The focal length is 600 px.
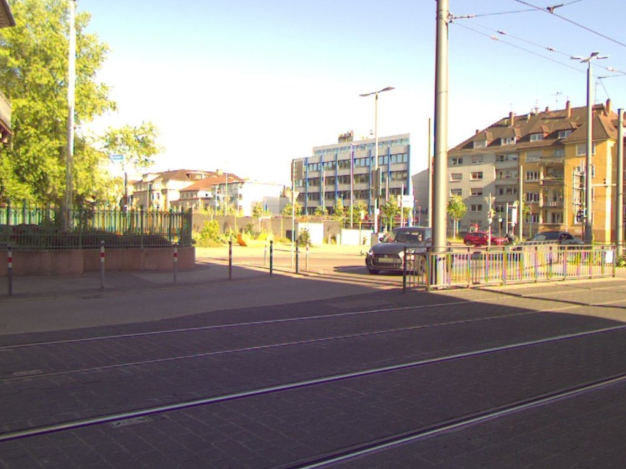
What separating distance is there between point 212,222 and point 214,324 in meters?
37.5

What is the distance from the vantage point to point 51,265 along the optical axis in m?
15.1

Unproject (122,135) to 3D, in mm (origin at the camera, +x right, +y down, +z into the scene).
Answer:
(-19097, -9468, 58637)

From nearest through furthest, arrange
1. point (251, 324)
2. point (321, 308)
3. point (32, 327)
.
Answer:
point (32, 327), point (251, 324), point (321, 308)

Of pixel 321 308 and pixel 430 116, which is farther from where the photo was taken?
pixel 430 116

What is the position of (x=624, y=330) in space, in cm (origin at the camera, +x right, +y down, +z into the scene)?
(418, 124, 856)

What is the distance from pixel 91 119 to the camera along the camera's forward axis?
50.2 m

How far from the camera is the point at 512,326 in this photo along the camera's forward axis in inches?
333

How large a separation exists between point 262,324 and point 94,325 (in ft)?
7.30

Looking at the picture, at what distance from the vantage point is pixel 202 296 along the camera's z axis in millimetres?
11648

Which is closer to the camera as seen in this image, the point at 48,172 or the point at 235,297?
the point at 235,297

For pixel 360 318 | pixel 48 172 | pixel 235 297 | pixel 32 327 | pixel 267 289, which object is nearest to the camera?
pixel 32 327

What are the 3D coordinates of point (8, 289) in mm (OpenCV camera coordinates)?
(-6136, 1067, 11674)

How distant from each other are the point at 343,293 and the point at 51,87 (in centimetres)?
4565

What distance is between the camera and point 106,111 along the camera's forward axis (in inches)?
2394

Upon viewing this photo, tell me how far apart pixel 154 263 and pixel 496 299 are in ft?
32.5

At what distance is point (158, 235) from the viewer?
18586mm

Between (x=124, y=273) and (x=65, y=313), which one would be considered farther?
(x=124, y=273)

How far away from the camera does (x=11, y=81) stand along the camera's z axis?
168 ft

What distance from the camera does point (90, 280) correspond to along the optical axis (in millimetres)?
13652

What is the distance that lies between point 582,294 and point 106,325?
9.65 m

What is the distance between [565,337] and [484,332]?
0.98 meters

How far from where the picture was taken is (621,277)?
17.2m
